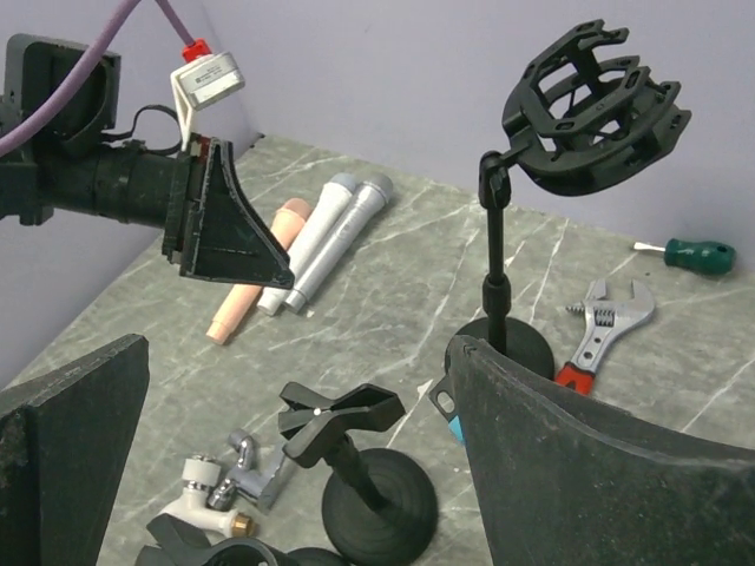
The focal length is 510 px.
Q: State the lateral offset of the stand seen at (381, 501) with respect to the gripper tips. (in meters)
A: 0.065 m to the right
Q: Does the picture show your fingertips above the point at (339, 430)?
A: yes
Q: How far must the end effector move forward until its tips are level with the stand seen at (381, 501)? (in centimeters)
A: 6.3 cm
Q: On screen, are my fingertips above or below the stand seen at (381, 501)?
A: above
